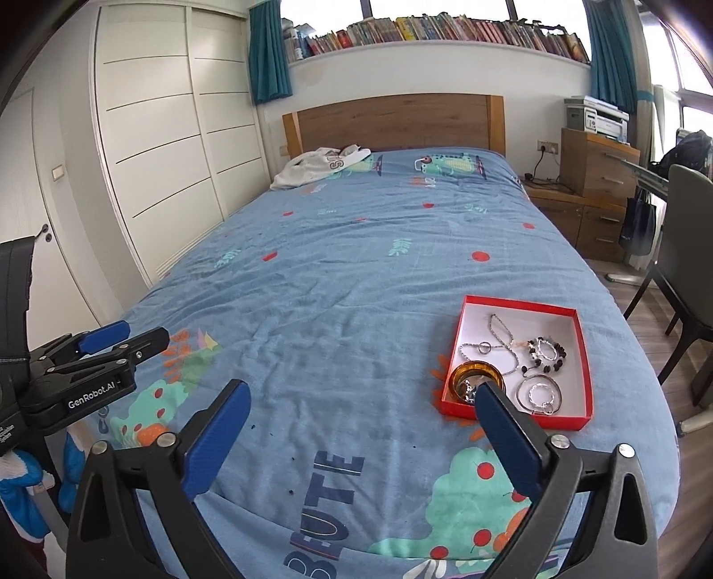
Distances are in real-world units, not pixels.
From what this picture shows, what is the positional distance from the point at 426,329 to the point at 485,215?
581 millimetres

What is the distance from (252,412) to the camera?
1.172 ft

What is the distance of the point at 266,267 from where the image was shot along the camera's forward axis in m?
0.67

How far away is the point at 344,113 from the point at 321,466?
2.00 meters

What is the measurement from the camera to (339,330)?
1.505 feet

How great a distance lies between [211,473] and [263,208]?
131.2cm

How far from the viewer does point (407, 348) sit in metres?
0.41

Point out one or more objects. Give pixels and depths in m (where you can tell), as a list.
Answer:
- red box (586, 379): 0.268 m
- amber bangle (468, 372)
- black-and-white bead bracelet (548, 352)
- silver chain necklace (501, 332)

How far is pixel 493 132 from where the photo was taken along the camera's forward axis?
1.39m

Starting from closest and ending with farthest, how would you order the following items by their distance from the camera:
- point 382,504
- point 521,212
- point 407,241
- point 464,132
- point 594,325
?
point 382,504 < point 594,325 < point 407,241 < point 521,212 < point 464,132

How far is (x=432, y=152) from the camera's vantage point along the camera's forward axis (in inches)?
53.63

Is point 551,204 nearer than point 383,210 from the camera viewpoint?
No

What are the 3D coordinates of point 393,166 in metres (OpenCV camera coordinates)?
(0.165, -0.747, 1.360)

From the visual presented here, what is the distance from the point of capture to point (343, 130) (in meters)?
1.65

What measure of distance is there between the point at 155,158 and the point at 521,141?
2.23 m

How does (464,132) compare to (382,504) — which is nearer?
(382,504)

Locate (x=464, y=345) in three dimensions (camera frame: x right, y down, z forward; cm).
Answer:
(15.5, 6.4, 39.9)

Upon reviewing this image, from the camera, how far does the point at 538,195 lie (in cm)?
130.0
